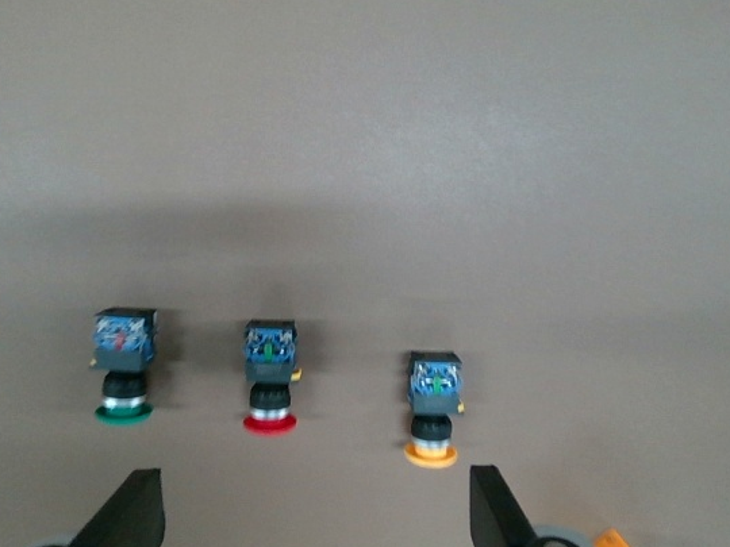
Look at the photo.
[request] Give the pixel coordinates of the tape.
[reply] I can't see the tape here.
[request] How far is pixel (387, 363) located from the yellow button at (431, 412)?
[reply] I'd say 2 inches.
